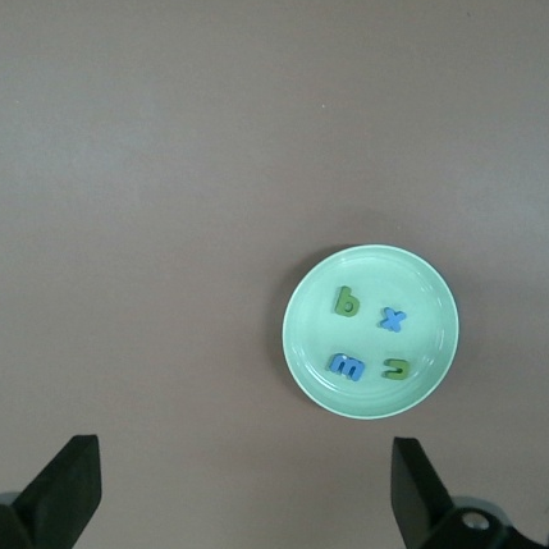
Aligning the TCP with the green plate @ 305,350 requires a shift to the right.
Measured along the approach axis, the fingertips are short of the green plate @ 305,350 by 41cm.
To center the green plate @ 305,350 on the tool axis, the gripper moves 4cm to the right and 6cm down.
